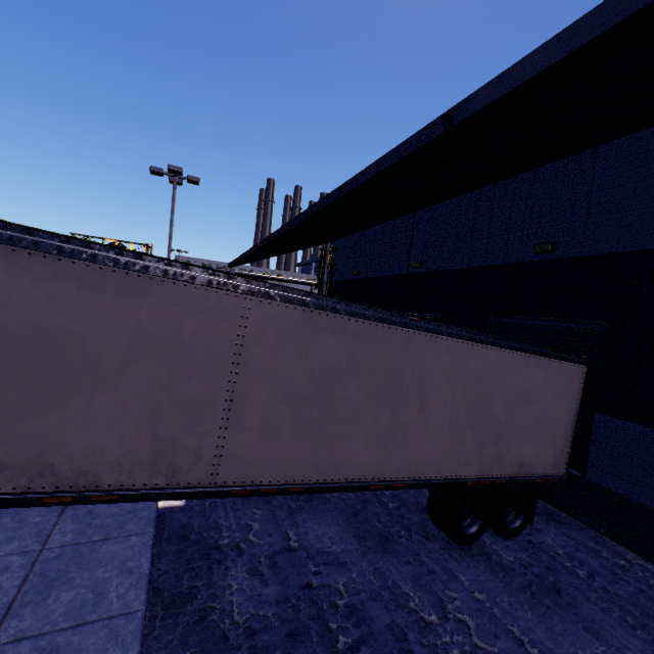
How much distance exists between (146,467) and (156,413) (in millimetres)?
652

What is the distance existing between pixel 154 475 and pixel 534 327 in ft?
30.2

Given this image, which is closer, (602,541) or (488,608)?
(488,608)

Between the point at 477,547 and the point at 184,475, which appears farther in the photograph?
the point at 477,547

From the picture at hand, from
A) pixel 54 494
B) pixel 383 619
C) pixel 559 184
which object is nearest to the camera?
pixel 54 494

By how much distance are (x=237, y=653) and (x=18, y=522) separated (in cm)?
348

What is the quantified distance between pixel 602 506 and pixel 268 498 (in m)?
7.07

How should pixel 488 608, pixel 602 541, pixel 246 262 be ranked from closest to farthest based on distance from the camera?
1. pixel 488 608
2. pixel 602 541
3. pixel 246 262

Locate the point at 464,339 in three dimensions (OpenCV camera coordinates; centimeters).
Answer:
(240, 22, 571)

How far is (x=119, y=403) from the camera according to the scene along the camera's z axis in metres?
3.68

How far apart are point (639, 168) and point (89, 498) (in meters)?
11.0

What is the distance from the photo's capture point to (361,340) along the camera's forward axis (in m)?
4.89

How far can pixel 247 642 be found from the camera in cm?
379

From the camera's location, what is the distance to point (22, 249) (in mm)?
3236

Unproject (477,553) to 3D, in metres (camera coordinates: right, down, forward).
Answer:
(2.82, 4.23, 6.11)

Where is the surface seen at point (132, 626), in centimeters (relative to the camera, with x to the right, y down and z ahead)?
(-194, 299, 326)

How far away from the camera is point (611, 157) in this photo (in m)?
7.27

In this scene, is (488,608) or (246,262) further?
(246,262)

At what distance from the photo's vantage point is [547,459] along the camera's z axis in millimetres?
6988

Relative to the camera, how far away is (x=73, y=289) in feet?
11.2

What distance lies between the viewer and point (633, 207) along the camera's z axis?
685cm

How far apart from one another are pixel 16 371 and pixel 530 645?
7.06m

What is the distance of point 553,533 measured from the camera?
723 centimetres
